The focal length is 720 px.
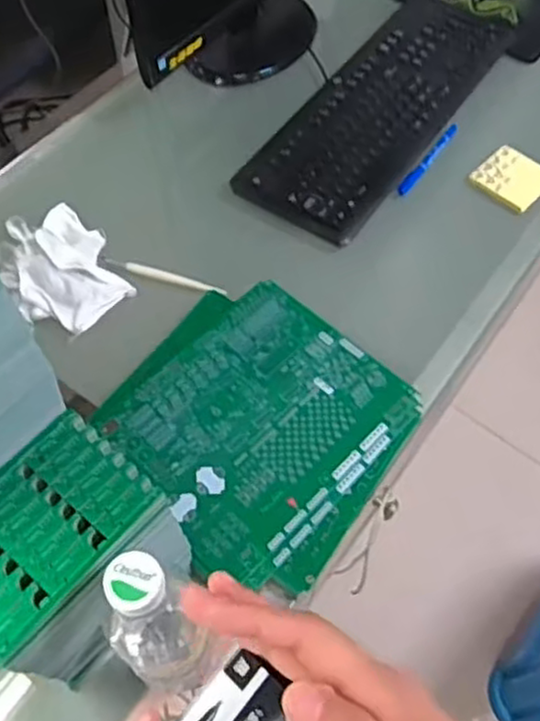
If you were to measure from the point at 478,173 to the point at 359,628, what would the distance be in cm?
111.8

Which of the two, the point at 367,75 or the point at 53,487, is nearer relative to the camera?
the point at 53,487

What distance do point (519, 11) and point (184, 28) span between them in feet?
1.654

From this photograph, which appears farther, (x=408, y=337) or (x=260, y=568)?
(x=408, y=337)

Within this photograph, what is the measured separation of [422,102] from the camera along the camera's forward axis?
892 mm

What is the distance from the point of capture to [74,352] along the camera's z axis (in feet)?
2.357

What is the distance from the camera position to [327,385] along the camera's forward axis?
0.680 metres

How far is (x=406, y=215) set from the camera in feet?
2.698

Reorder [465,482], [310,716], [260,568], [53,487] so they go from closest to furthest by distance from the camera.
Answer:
1. [310,716]
2. [53,487]
3. [260,568]
4. [465,482]

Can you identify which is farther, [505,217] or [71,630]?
[505,217]

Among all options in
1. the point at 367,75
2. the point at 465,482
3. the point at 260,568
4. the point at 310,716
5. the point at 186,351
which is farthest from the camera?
the point at 465,482

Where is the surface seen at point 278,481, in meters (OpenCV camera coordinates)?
(0.007, 0.106, 0.631)

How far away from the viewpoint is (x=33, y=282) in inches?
28.77

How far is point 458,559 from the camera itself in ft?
5.268

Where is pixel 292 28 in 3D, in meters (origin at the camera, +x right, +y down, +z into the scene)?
(0.031, -0.462, 0.990)

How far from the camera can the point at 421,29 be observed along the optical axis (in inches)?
37.83

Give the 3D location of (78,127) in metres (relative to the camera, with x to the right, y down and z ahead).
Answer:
(-0.242, -0.294, 0.902)

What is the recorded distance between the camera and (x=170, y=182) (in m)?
0.965

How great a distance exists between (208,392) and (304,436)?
101mm

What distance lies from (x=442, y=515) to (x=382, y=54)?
103.8 cm

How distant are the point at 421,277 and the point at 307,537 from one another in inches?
13.22

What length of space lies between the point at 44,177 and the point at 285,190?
30.7 cm

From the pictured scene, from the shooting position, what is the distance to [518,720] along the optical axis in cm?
120.3
